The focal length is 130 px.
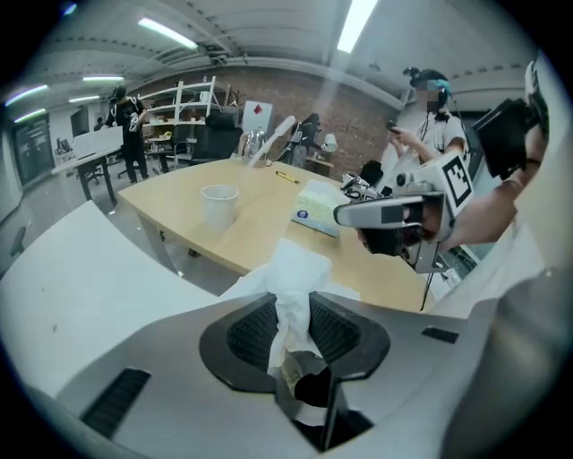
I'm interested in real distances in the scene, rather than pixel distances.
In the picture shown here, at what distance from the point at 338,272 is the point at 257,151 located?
742 millimetres

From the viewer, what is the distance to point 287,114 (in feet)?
8.268

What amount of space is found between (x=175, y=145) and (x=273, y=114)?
6.585 ft

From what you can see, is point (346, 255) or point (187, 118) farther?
point (187, 118)

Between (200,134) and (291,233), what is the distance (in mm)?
1408

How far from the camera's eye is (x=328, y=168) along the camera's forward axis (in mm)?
3079

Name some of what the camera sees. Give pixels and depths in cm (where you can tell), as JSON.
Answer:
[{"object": "crumpled white tissue", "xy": [291, 270], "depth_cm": 11.9}, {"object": "person", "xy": [430, 117]}]

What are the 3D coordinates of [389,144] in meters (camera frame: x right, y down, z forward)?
(2.421, -2.055, 2.576)

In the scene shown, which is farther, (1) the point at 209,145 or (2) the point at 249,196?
(1) the point at 209,145

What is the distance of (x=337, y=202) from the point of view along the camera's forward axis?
12.92 inches

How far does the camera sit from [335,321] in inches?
2.65

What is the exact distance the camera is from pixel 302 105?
238.5 centimetres

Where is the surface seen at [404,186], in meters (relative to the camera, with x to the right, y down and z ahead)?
(0.167, -0.062, 0.160)

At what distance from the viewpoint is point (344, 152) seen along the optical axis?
289.6cm

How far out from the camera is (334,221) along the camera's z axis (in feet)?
1.066

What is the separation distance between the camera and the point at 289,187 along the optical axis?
23.04 inches

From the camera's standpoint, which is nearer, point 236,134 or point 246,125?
point 236,134

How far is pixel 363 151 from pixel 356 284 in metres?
3.639
